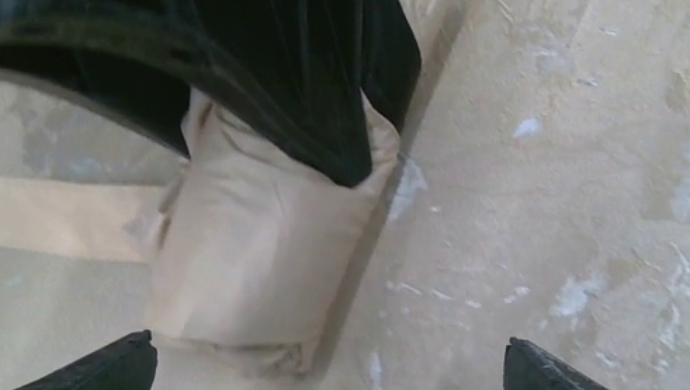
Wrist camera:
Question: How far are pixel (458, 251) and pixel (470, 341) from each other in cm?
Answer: ~3 cm.

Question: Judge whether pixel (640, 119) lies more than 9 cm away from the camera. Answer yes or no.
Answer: Yes.

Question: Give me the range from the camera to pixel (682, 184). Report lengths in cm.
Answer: ~19 cm.

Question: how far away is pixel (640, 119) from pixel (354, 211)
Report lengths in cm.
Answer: ~10 cm.

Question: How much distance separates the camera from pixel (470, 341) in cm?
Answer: ~19 cm.

